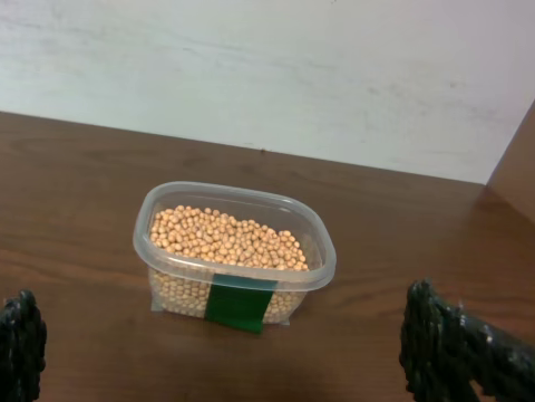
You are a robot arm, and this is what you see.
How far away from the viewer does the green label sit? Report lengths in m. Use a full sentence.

The green label has a depth from the camera of 0.267 m.

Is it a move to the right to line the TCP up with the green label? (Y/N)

Y

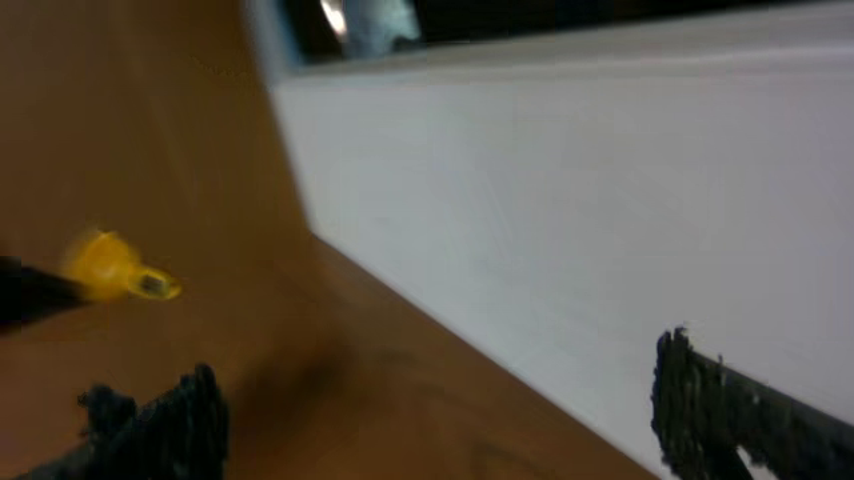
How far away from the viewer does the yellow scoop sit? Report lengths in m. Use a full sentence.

The yellow scoop has a depth from the camera of 0.405 m.

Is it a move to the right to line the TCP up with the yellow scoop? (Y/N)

N

